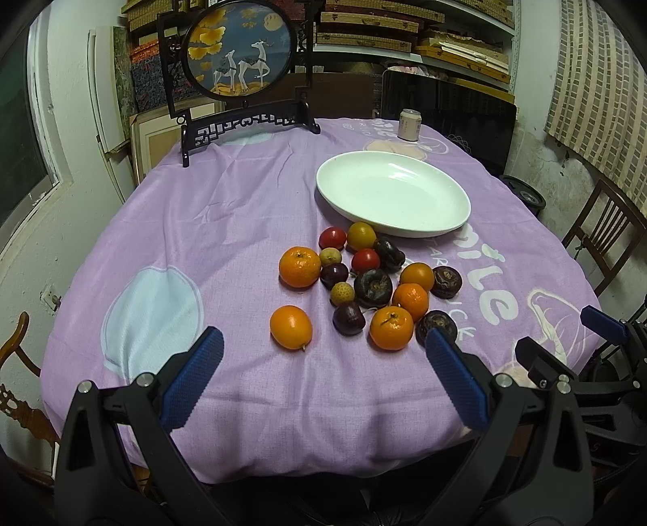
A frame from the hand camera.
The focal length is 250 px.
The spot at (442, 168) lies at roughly 50.1 centimeters from the camera.
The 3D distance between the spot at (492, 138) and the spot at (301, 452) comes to 179.5 centimeters.
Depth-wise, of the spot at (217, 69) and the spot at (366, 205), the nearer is the spot at (366, 205).
